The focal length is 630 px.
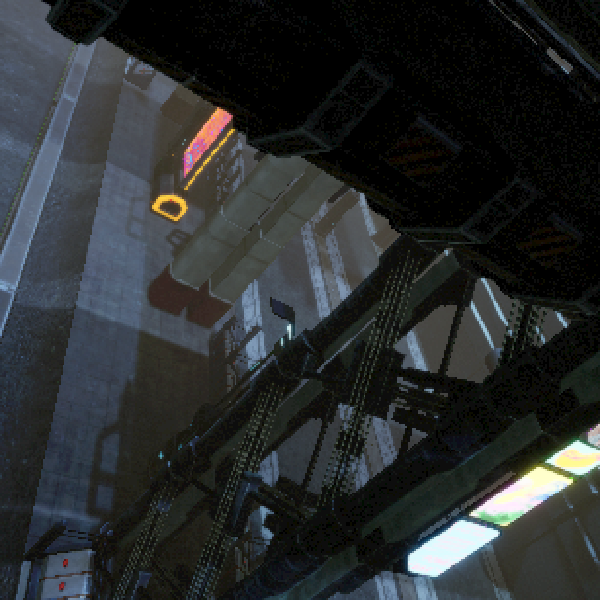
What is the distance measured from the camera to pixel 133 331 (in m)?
17.1

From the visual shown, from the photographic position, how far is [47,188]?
18809 mm

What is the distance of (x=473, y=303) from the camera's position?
25.6 metres

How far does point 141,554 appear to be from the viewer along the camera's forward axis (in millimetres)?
11357

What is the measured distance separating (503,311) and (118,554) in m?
16.4

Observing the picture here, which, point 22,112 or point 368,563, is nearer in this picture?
point 368,563

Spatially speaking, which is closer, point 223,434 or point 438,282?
point 438,282

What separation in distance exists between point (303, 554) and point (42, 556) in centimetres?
628

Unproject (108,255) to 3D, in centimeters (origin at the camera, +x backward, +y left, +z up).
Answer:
(-1822, 550, 143)

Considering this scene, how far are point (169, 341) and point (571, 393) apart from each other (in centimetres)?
1272

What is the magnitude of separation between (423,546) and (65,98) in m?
20.1

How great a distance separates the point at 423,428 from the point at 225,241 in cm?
952

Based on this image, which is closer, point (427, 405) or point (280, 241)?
point (427, 405)

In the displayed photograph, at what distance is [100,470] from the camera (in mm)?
14123

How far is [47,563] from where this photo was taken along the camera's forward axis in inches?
473

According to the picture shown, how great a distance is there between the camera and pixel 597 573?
735 inches

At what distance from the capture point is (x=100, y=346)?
632 inches

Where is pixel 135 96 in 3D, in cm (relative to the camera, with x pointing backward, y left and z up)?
(-2503, 681, 851)

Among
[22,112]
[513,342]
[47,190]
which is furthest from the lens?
[22,112]

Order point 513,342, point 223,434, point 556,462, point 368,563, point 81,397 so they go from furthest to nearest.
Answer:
point 81,397 → point 223,434 → point 368,563 → point 556,462 → point 513,342

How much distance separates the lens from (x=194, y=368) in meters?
17.7

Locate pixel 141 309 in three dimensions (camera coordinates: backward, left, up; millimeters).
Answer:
(-17762, 4362, -121)

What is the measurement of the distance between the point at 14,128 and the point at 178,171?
569cm
